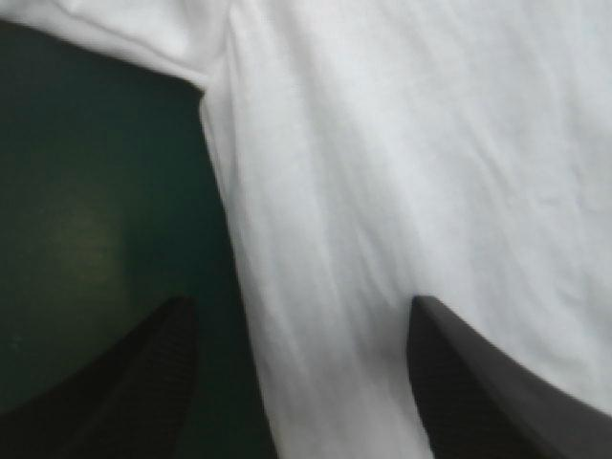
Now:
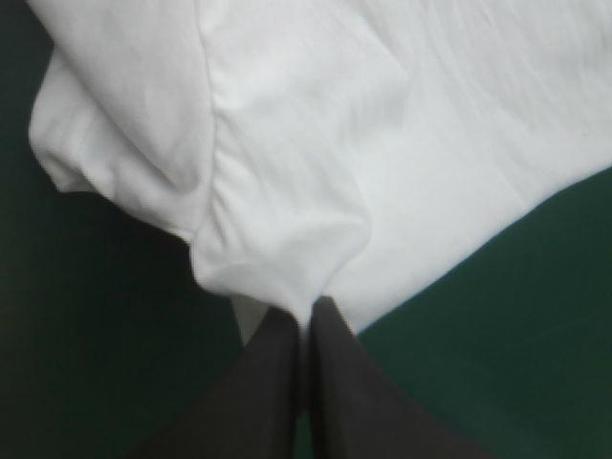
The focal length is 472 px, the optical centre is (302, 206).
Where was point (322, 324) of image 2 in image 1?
on the gripper
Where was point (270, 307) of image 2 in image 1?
on the gripper
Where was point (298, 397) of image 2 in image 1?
on the gripper
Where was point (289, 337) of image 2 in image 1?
on the gripper
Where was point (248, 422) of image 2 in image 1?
on the gripper
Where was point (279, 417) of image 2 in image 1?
on the gripper
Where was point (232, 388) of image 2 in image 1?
on the gripper
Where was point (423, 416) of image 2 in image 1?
on the gripper
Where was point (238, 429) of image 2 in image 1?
on the gripper
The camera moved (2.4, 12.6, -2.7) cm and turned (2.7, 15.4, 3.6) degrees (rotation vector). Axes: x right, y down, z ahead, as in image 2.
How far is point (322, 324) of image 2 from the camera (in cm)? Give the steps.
Same point in image 1: it moves with the camera, so can't triangulate
Estimated depth ≈ 9.9 cm
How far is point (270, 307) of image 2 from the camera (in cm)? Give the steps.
Same point in image 1: it moves with the camera, so can't triangulate
Estimated depth ≈ 10.8 cm
